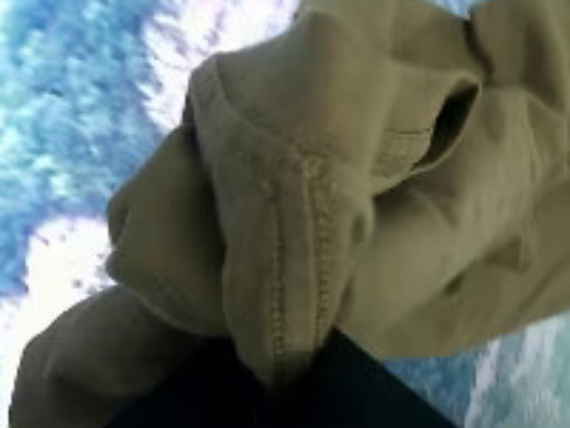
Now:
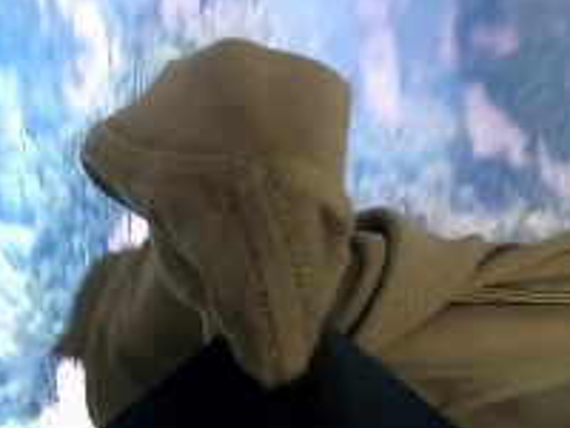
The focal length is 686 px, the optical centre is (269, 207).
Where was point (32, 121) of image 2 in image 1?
out of view
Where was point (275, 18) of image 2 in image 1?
out of view
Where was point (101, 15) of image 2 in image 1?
out of view
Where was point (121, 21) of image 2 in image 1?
out of view
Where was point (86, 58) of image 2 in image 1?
out of view
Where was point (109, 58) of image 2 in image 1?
out of view
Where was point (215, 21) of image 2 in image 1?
out of view
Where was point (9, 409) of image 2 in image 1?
out of view
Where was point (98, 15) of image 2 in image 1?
out of view
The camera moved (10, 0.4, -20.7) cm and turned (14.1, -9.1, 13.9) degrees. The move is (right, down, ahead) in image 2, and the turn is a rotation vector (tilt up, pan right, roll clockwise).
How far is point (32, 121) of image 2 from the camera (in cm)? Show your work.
Match in image 1: out of view, so can't triangulate
Depth by eye ≈ 47.0 cm
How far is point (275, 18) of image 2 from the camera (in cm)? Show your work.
Match in image 1: out of view, so can't triangulate
Depth by eye ≈ 58.5 cm
